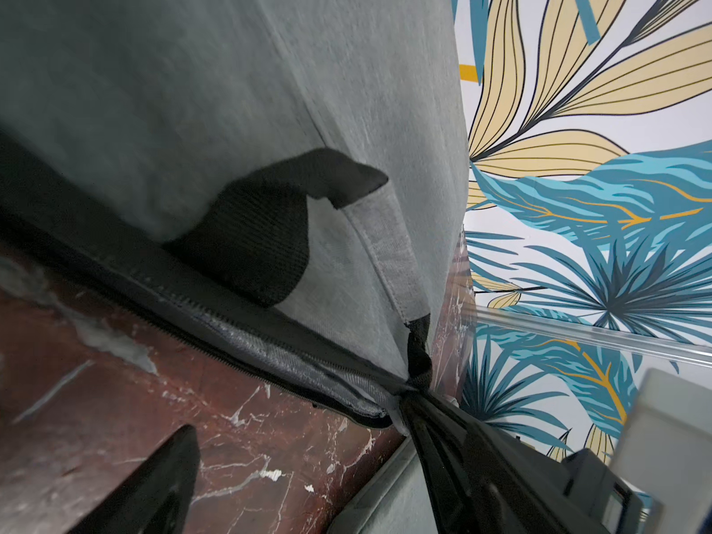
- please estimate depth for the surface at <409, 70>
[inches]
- The surface at <409, 70> sits about 7.9 in away.
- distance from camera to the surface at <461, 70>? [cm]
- Close to 38.4 cm.
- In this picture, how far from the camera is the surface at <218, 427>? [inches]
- It's about 5.5 in away.
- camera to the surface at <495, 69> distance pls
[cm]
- Roughly 37.2 cm from the viewpoint.
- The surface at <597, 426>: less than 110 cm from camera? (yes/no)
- Yes
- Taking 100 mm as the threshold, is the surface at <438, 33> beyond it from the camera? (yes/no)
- Yes
